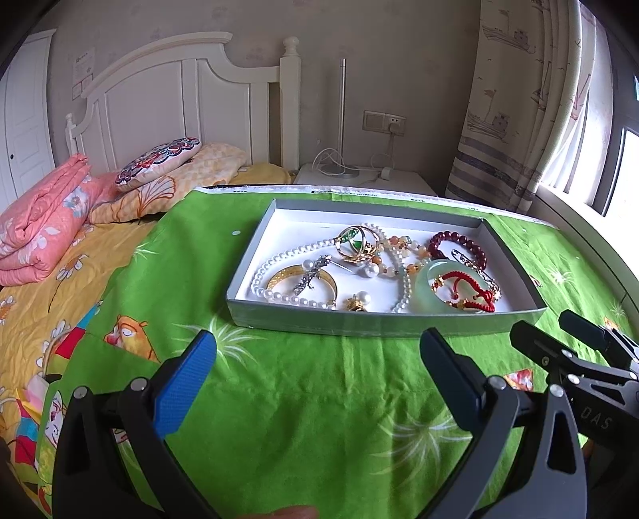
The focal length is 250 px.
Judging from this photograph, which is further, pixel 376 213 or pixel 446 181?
pixel 446 181

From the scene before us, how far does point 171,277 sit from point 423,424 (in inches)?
10.16

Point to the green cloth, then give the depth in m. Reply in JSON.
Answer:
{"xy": [299, 399], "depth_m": 0.142}

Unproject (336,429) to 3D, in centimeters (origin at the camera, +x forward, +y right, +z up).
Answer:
(12.6, 1.1, -10.2)

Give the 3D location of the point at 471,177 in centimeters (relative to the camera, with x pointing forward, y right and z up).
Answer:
(66.8, 50.8, 28.5)

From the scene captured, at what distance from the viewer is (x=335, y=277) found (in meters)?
0.23

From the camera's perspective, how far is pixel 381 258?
0.25 metres

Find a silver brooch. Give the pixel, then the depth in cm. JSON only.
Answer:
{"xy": [313, 275], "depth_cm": 22.1}

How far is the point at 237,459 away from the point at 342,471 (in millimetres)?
62

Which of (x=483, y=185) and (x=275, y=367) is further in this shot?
(x=483, y=185)

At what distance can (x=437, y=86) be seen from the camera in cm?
73.4

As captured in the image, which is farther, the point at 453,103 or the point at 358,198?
the point at 453,103

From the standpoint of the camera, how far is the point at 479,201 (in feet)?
2.24

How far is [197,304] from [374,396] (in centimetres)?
16.2

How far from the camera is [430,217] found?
296 mm

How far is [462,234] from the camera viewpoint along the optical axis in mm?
296

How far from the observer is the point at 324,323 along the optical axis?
0.563 feet

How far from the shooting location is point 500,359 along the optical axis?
157 millimetres

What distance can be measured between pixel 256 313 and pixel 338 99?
963mm
